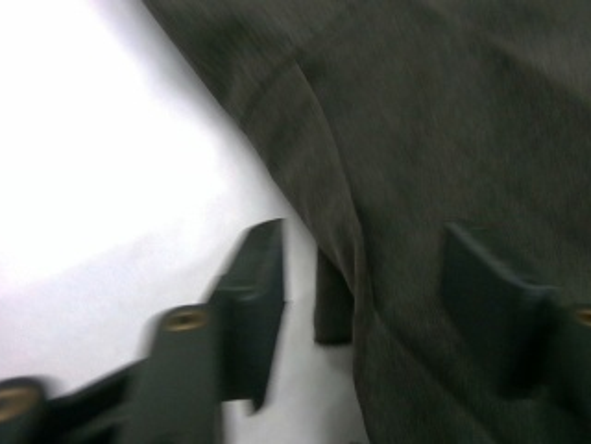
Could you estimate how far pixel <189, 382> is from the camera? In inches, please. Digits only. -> 2.2
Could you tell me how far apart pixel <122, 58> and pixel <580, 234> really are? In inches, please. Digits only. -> 8.4
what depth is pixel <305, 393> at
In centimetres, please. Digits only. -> 15.1
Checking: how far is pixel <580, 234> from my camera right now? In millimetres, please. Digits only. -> 157
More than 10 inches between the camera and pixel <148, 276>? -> no
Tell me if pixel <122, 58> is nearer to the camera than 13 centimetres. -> no
